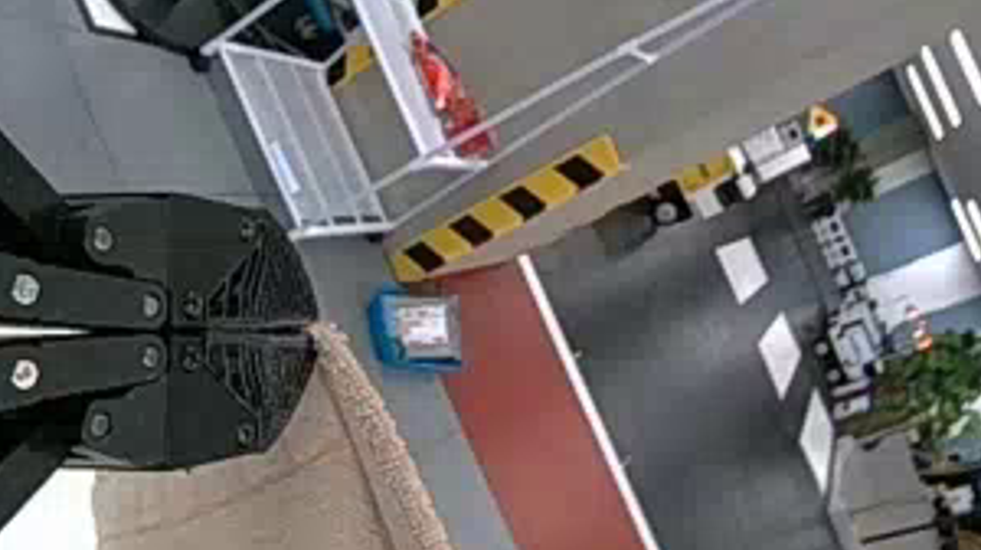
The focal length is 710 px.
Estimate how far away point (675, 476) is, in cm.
354.8
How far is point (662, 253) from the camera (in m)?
4.820
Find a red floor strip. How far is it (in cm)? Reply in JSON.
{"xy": [564, 495], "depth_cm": 257.3}
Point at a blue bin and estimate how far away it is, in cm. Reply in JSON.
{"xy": [384, 332], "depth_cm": 198.6}
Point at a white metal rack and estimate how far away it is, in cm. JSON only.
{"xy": [302, 139], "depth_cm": 197.5}
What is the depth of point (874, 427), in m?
7.797
